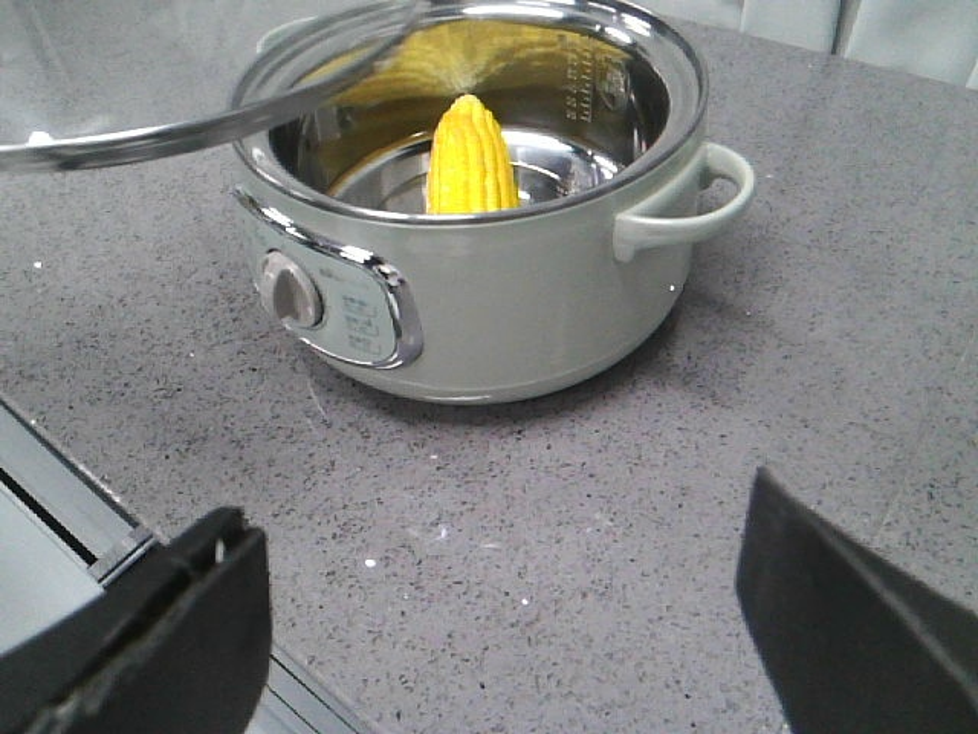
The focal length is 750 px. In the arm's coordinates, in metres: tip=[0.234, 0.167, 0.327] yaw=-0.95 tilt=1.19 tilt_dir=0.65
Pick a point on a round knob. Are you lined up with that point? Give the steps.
Round knob: at (291, 294)
Spot straight below the gripper: below the image
Error right in the image ≈ -0.103 m
Error up in the image ≈ 0.214 m
Image right, in the arm's axes = (cos(yaw), sin(yaw)) = (cos(-0.95), sin(-0.95)) = (0.582, -0.813)
Image up, in the arm's axes = (-sin(yaw), cos(yaw)) = (0.813, 0.582)
Move = error right × image right + error up × image up = -0.103 × (0.582, -0.813) + 0.214 × (0.813, 0.582) = (0.114, 0.208) m
Goal = tip + move = (0.234, 0.167) + (0.114, 0.208) = (0.348, 0.375) m
Length of the move = √(0.114² + 0.208²) = 0.237 m
Lined up (within 0.02 m)? 0.237 ≥ 0.02, so no
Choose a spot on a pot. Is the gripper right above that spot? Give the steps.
Pot: at (511, 305)
Spot straight below the gripper: below the image
Error right in the image ≈ 0.000 m
Error up in the image ≈ 0.194 m
Image right, in the arm's axes = (cos(yaw), sin(yaw)) = (cos(-0.95), sin(-0.95)) = (0.582, -0.813)
Image up, in the arm's axes = (-sin(yaw), cos(yaw)) = (0.813, 0.582)
Move = error right × image right + error up × image up = 0.000 × (0.582, -0.813) + 0.194 × (0.813, 0.582) = (0.158, 0.113) m
Goal = tip + move = (0.234, 0.167) + (0.158, 0.113) = (0.392, 0.280) m
Length of the move = √(0.158² + 0.113²) = 0.194 m
Lined up (within 0.02 m)? 0.194 ≥ 0.02, so no
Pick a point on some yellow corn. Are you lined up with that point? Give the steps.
Yellow corn: at (469, 176)
Spot straight below the gripper: below the image
Error right in the image ≈ -0.018 m
Error up in the image ≈ 0.291 m
Image right, in the arm's axes = (cos(yaw), sin(yaw)) = (cos(-0.95), sin(-0.95)) = (0.582, -0.813)
Image up, in the arm's axes = (-sin(yaw), cos(yaw)) = (0.813, 0.582)
Move = error right × image right + error up × image up = -0.018 × (0.582, -0.813) + 0.291 × (0.813, 0.582) = (0.226, 0.184) m
Goal = tip + move = (0.234, 0.167) + (0.226, 0.184) = (0.460, 0.351) m
Length of the move = √(0.226² + 0.184²) = 0.291 m
Lined up (within 0.02 m)? 0.291 ≥ 0.02, so no
